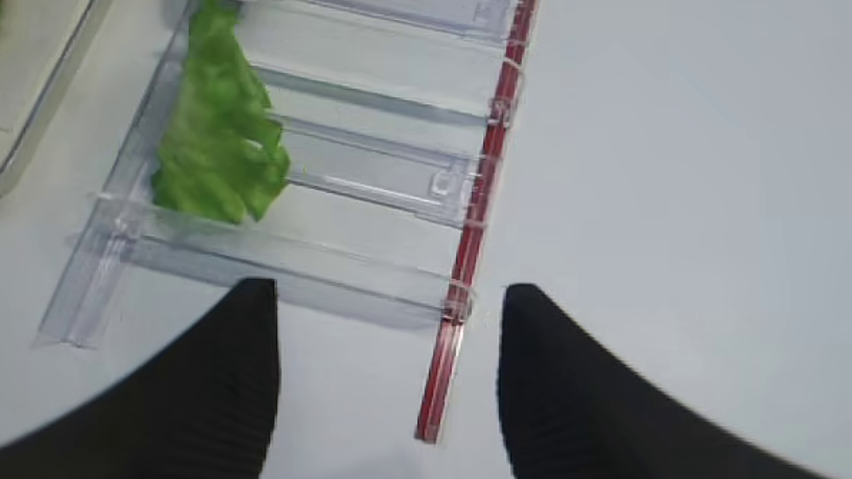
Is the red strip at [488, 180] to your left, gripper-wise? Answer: no
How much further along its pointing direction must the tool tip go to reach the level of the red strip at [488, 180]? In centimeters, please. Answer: Roughly 22.6 cm.
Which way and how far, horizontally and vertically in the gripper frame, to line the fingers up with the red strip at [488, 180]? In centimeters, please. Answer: Right 4.8 cm, then down 6.7 cm.
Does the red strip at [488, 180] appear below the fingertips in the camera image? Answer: No.
